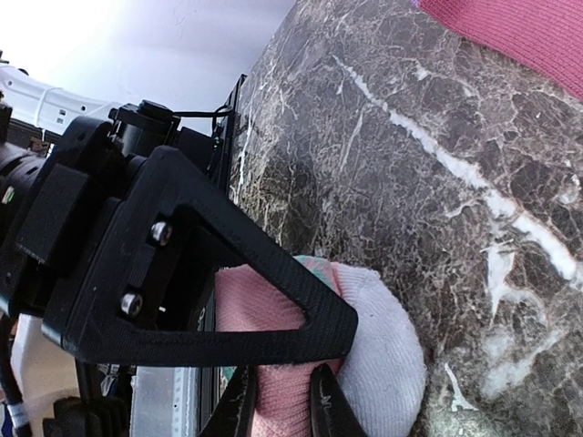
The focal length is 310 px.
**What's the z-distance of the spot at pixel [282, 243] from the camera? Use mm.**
Approx. 194 millimetres

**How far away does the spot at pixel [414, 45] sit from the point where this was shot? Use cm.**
Approx. 13.3 centimetres

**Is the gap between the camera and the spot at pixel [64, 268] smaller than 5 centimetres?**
No

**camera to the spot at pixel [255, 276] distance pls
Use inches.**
Approx. 3.6 inches

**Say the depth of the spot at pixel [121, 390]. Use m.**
Approx. 0.769 metres

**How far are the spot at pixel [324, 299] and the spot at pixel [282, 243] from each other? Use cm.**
Approx. 11.1 centimetres

